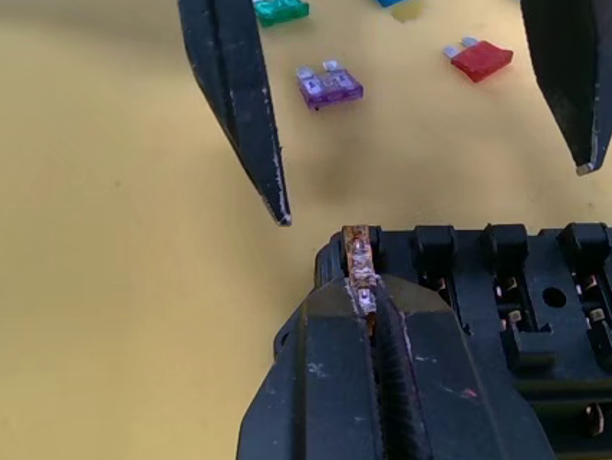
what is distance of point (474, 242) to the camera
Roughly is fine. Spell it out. thirteen centimetres
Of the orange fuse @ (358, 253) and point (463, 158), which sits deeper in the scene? point (463, 158)
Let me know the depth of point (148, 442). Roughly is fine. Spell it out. twelve centimetres
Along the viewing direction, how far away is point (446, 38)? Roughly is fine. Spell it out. twenty-one centimetres
